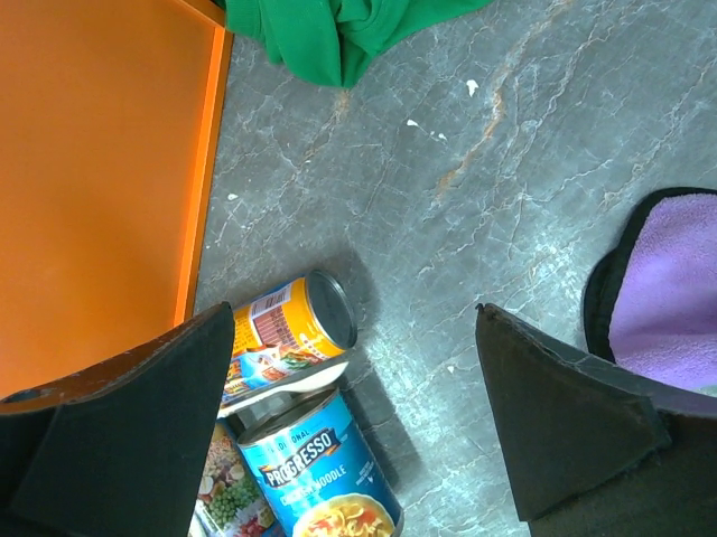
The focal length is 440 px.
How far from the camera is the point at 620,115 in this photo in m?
0.277

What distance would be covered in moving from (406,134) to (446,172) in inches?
1.61

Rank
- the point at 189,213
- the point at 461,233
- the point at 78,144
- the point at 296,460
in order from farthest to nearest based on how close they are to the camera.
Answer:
1. the point at 189,213
2. the point at 461,233
3. the point at 296,460
4. the point at 78,144

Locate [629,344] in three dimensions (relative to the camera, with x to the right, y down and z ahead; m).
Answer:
(0.166, 0.046, 0.266)

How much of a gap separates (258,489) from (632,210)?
0.356 meters

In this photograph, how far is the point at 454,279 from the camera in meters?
0.323

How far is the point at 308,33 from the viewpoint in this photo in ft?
0.882

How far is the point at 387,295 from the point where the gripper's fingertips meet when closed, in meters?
0.192

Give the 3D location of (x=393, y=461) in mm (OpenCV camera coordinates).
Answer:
(29, 157, 357)

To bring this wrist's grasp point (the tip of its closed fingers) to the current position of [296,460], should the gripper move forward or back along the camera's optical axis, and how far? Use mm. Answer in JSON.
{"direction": "forward", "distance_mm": 140}

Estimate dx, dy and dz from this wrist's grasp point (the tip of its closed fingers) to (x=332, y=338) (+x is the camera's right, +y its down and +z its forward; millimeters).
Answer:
(-16, 29, 145)

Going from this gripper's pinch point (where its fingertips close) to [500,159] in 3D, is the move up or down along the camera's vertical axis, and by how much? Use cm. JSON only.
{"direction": "up", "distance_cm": 9.3}

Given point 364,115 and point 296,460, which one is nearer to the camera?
point 296,460

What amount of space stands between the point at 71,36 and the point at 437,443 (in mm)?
362

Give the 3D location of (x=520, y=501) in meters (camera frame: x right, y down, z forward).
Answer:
(0.041, 0.059, 0.111)

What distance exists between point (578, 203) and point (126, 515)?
0.976 feet

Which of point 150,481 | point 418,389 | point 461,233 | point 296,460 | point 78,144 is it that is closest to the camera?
point 150,481

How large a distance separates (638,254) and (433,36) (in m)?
0.200

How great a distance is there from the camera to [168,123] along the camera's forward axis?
324 mm

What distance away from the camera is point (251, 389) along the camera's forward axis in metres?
0.326

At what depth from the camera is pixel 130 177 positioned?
302mm

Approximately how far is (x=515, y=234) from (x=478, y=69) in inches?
4.57

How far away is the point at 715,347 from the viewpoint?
24.1 centimetres

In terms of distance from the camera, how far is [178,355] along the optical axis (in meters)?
0.105

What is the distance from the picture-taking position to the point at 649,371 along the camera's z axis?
24.9 cm

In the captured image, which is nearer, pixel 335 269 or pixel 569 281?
pixel 569 281

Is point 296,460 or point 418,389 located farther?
point 418,389
